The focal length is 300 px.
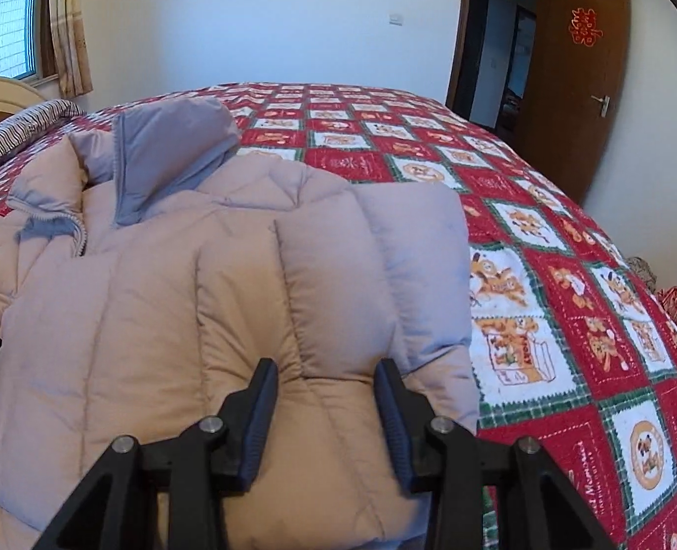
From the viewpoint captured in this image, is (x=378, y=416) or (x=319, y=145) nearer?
(x=378, y=416)

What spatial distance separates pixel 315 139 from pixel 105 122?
74.2 cm

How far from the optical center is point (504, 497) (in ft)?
0.172

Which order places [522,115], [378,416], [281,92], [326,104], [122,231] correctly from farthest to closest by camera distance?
[522,115], [281,92], [326,104], [122,231], [378,416]

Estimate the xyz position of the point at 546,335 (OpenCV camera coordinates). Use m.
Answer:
(0.137, 0.037, 0.161)

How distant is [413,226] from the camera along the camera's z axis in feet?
0.476

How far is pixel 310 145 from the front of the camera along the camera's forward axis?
371 millimetres

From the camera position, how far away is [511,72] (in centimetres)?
279.3

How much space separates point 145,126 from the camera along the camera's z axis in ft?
0.530

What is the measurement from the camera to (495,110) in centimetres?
321.8

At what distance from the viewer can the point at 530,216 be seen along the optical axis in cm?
28.9

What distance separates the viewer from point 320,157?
1.106ft

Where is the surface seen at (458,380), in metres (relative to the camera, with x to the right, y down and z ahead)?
(0.042, 0.036, 0.095)

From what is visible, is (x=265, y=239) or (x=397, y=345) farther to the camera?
(x=265, y=239)

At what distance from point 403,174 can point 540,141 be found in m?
2.310

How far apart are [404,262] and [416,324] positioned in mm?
30

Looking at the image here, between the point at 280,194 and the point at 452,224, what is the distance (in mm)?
124

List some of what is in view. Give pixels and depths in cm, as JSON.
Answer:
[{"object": "red patchwork bedspread", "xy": [552, 271], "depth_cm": 21.5}]
